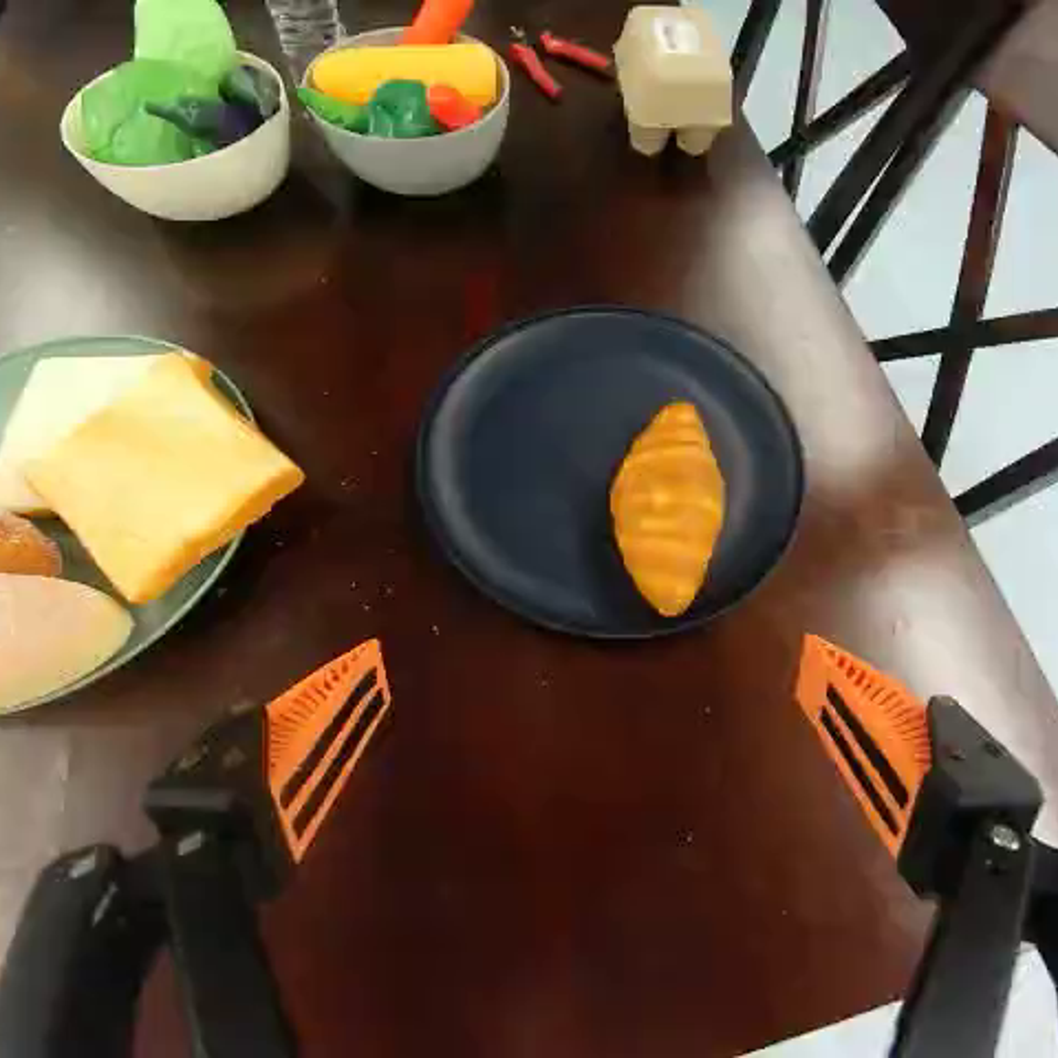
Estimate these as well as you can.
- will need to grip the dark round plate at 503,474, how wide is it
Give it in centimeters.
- 25.6cm.
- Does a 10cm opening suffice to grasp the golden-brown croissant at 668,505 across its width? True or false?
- True.
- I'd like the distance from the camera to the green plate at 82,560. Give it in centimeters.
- 30.7cm.
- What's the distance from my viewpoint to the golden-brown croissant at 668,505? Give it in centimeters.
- 30.4cm.
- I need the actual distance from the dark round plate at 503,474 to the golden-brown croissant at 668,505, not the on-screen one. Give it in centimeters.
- 11.7cm.
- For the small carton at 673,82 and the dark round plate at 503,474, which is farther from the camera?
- The small carton.
